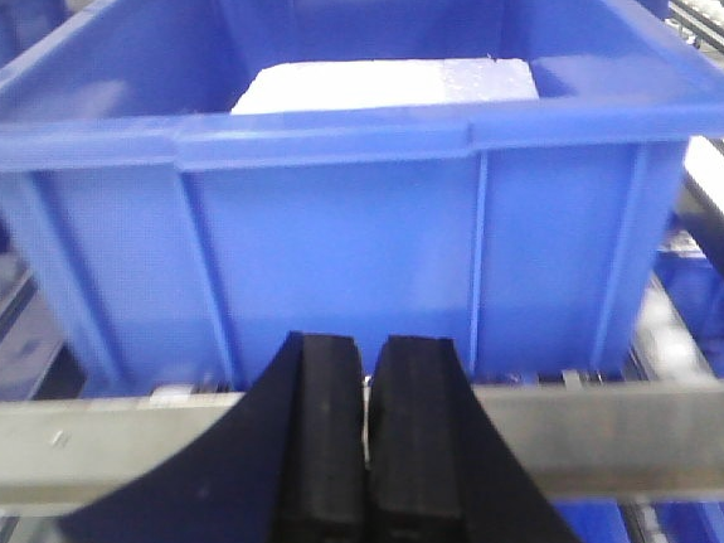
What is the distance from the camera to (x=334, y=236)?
29.6 centimetres

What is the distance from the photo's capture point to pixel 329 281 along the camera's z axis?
0.315 metres

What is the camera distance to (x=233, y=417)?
0.089 m

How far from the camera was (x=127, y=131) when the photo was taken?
25.0 cm

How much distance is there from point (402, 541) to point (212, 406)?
0.283m

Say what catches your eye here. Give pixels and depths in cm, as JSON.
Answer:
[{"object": "white block", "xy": [384, 83], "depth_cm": 53.3}]

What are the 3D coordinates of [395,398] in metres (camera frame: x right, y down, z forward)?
(0.005, 0.020, 0.098)

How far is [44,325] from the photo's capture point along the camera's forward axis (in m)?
0.410

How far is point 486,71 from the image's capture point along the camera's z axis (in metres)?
0.544

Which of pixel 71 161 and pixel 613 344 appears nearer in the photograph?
pixel 71 161

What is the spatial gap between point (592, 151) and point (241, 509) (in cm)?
24.1

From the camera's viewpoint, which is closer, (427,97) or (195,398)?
(195,398)

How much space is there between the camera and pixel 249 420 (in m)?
0.088

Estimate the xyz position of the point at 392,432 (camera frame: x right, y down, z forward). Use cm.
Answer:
(0.4, 2.3, 9.0)

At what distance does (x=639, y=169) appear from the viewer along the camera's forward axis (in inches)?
10.65

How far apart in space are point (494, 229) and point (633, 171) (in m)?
0.065

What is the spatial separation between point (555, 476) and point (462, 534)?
1.038 ft

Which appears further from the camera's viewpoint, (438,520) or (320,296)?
(320,296)
